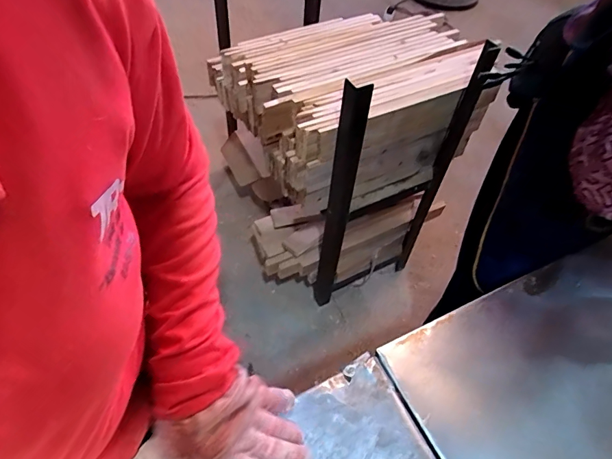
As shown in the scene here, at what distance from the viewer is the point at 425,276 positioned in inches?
57.85

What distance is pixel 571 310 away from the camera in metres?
0.573

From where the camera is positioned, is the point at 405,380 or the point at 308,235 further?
the point at 308,235

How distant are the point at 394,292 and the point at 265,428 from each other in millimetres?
993

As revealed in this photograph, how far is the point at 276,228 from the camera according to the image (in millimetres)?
1249

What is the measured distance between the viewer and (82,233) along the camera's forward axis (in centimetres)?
19.2

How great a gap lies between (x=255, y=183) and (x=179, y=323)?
3.539 ft

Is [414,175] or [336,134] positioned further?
[414,175]

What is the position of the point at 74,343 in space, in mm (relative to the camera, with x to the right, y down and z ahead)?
(-103, 51, 192)

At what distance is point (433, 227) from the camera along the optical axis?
58.09 inches

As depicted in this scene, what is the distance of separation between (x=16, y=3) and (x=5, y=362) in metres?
0.142

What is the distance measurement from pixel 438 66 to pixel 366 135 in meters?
0.226

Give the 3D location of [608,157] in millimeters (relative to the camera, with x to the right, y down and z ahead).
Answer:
(320, -77, 457)

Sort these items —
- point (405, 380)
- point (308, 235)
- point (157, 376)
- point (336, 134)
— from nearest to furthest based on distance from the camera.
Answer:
1. point (157, 376)
2. point (405, 380)
3. point (336, 134)
4. point (308, 235)

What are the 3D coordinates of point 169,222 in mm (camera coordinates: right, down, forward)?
(-120, -6, 382)

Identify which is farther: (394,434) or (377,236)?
(377,236)

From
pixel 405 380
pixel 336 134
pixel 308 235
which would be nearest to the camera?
pixel 405 380

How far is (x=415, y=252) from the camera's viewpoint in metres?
1.470

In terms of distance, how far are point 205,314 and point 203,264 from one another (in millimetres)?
46

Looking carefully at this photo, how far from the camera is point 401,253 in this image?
1335 mm

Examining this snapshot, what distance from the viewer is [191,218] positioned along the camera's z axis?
394 millimetres

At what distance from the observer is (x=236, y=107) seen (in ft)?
3.778

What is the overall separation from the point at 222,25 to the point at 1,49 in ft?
4.048
